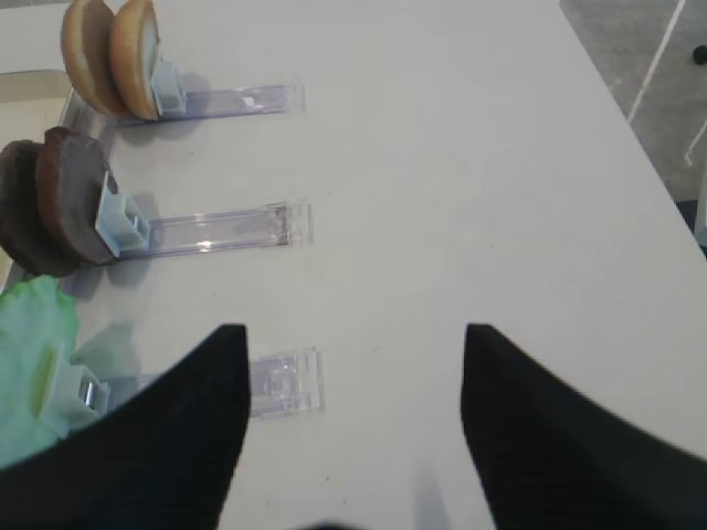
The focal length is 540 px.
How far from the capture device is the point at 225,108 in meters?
0.487

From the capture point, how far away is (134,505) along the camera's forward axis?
6.1 cm

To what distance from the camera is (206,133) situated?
18.48 inches

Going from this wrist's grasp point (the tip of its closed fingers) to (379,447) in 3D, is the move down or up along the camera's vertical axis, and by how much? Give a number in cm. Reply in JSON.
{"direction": "down", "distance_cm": 8.7}

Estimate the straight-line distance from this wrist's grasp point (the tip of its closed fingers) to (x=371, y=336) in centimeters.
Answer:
22.7

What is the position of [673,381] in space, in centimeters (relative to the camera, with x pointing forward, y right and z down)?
(32.2, 18.7, 7.9)

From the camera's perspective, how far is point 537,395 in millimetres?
86

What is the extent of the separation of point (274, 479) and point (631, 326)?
9.33 inches

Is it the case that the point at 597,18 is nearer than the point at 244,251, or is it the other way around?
the point at 244,251

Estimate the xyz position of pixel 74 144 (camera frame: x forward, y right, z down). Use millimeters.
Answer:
(341, -177, -65)

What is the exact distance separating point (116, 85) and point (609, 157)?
391 millimetres

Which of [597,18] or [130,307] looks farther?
[597,18]

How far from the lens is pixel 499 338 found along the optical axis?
0.360 feet

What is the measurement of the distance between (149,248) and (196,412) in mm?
334

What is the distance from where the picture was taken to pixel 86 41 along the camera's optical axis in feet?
1.306

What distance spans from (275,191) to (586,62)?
0.318 meters

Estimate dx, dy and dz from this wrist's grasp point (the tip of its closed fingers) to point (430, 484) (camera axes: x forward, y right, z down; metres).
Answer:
(0.170, 0.040, 0.102)

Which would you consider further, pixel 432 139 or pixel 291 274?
pixel 432 139

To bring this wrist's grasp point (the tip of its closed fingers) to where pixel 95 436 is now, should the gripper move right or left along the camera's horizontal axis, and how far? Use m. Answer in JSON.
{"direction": "left", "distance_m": 0.035}

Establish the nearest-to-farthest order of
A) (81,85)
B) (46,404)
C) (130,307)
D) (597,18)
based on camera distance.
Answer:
(46,404), (130,307), (81,85), (597,18)

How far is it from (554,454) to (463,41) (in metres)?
0.525

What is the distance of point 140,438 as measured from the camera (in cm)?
7.3

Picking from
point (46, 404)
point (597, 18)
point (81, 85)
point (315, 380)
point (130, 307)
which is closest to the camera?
point (46, 404)

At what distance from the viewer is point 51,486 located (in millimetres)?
60

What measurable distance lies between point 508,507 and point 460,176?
35.5 cm

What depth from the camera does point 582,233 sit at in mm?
389

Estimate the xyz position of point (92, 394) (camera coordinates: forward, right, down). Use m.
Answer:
(0.307, -0.149, 0.083)
